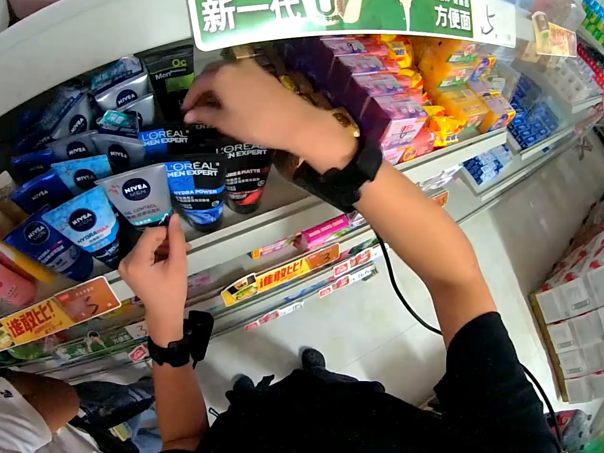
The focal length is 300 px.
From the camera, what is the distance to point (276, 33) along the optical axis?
11.9 centimetres

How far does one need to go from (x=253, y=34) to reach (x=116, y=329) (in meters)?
0.68

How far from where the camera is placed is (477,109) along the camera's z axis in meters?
0.51

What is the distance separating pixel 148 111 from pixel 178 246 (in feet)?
0.56

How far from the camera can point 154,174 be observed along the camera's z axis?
26.2 centimetres

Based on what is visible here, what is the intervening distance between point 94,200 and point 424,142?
479mm

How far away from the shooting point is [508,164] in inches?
61.19

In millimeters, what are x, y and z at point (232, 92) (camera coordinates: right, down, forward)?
(-56, -108, 217)

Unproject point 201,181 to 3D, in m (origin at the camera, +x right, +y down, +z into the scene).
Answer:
(-0.106, -0.047, 0.298)

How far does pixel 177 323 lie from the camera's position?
1.021 feet

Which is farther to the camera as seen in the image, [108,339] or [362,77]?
[108,339]

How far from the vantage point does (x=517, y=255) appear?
1.71 meters

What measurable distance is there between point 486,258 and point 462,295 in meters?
1.68

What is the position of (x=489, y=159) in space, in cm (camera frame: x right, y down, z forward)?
(110.3, -37.8, 145.2)

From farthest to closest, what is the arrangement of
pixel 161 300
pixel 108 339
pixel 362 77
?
pixel 108 339
pixel 362 77
pixel 161 300

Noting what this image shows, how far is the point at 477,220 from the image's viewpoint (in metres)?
1.95

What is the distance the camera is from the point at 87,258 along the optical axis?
0.30m

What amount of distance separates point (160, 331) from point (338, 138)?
27.9 cm

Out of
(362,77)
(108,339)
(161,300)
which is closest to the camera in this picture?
(161,300)

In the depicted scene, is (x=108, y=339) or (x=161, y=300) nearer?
(x=161, y=300)

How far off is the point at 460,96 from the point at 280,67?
0.37 m

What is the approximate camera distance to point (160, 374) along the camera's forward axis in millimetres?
313
